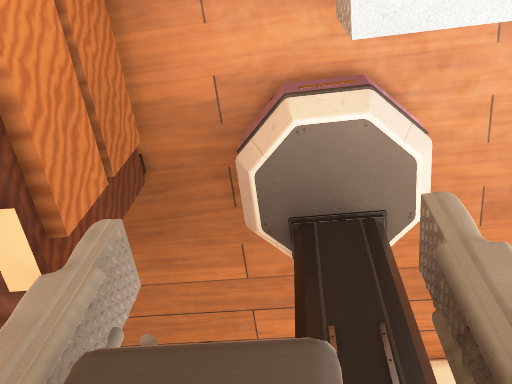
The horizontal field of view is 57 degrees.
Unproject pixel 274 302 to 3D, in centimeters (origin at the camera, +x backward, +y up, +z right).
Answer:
(-167.9, -39.0, 6.5)

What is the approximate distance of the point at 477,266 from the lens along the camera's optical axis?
0.110 metres

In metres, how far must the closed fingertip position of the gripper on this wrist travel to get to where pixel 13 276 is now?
0.669

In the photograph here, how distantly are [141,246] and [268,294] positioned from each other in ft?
1.535

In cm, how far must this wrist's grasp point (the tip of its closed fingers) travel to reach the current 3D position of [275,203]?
105.8

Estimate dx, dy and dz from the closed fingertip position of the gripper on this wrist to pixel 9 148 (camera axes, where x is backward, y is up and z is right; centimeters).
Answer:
(-63.2, 8.9, -41.4)

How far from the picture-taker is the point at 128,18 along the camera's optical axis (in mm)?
1270

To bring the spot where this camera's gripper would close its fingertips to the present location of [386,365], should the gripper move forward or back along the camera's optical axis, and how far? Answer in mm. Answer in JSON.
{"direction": "forward", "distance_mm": 624}

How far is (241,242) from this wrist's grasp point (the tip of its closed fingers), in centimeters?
142.4

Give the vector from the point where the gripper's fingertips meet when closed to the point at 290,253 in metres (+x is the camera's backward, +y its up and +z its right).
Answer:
(-1.126, -0.149, 0.088)

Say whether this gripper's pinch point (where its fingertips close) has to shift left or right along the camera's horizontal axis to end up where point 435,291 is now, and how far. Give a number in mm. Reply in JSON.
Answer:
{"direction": "right", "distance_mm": 46}

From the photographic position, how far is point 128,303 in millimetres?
154

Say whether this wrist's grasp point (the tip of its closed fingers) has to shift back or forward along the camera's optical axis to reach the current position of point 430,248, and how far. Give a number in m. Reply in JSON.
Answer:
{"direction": "back", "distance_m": 0.019}

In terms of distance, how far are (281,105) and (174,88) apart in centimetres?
36.1

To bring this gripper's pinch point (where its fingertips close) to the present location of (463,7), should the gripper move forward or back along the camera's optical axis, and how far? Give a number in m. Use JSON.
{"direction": "forward", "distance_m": 0.574}

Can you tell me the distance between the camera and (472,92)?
1.303m

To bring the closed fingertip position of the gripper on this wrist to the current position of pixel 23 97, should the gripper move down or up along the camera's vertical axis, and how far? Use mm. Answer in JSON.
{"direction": "up", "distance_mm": 170}

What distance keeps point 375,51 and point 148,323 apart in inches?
48.16

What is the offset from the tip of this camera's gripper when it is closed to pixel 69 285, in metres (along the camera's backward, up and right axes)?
(0.032, -0.008, -0.054)

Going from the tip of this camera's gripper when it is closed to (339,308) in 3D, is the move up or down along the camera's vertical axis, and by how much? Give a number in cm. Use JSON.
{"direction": "down", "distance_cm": 20.8}
